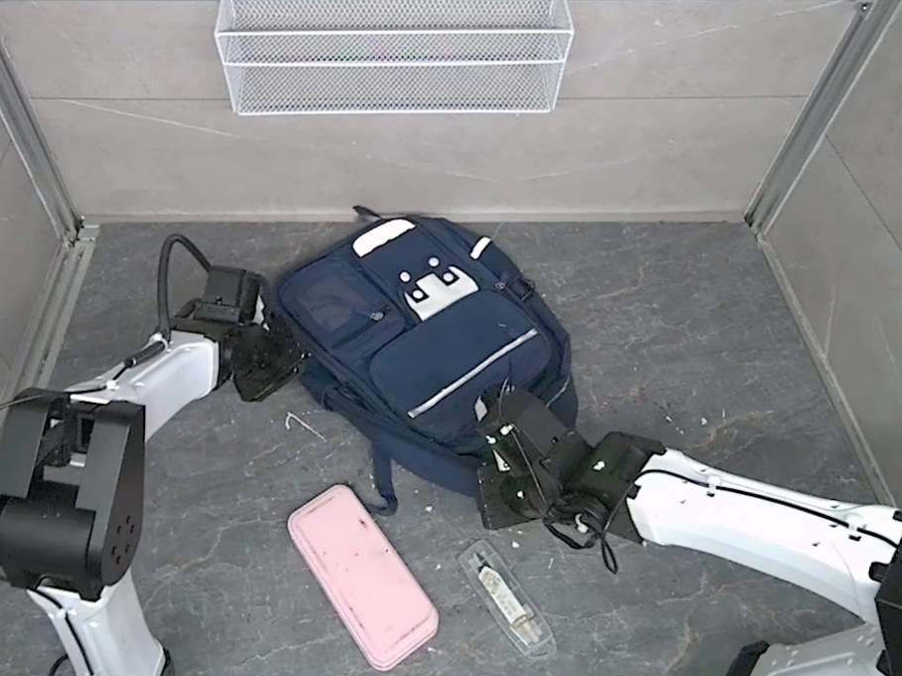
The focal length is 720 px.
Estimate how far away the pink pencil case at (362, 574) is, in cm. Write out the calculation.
Edges: (311, 495), (414, 654)
Actual size ~ 21.2 cm
Size in pixels = sqrt((414 - 311)**2 + (654 - 495)**2) = 189 px
Depth = focal length * actual size / size in pixels = 720 * 21.2 / 189 = 80.8 cm
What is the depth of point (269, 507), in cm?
91.4
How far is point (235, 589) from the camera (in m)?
0.850
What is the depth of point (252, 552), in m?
0.878
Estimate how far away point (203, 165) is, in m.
1.192
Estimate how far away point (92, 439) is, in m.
0.502
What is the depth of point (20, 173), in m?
1.135
